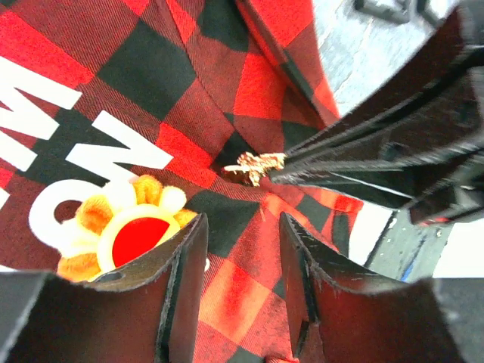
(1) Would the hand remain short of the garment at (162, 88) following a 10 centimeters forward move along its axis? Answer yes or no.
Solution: no
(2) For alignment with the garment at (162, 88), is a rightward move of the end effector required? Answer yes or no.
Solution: no
